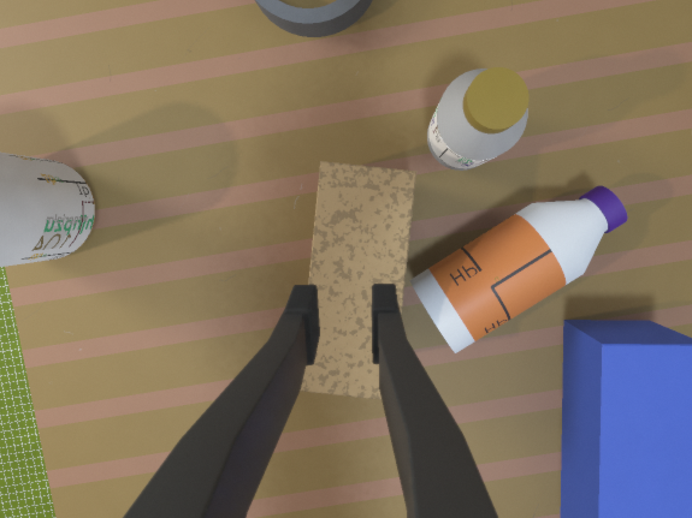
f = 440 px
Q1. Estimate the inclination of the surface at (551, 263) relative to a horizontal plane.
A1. 10 deg

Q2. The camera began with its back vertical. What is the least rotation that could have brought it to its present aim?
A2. 82 deg

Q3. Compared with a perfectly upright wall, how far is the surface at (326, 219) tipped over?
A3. 90 deg

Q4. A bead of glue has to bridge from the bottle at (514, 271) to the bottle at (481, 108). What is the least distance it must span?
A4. 4 centimeters

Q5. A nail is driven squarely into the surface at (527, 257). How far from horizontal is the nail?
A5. 77 deg

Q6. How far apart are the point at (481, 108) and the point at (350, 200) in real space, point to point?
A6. 9 centimeters

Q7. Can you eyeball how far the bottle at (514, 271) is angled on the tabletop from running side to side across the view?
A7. 33 deg

